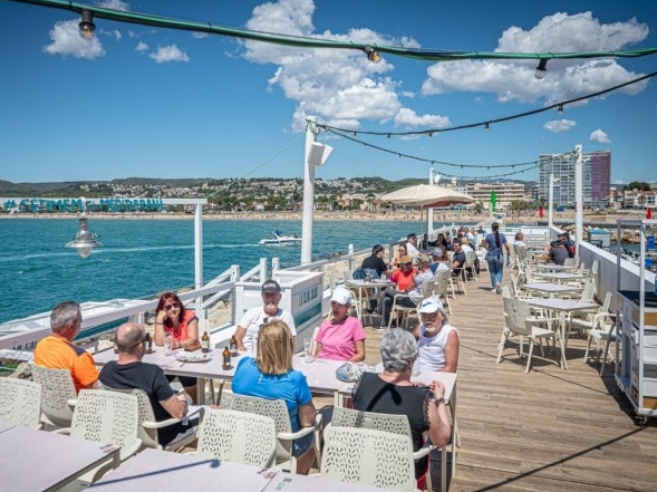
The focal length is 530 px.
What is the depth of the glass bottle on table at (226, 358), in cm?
365.8
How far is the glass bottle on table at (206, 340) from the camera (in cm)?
410.9
